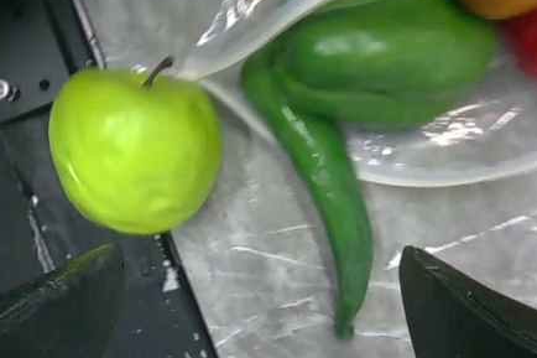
the smooth lime apple z-depth	20.3 centimetres
depth at the slim green chili	23.9 centimetres
direct distance the smooth lime apple at x=135, y=148–the slim green chili at x=324, y=181	9.1 centimetres
the smooth lime apple span across	7.7 centimetres
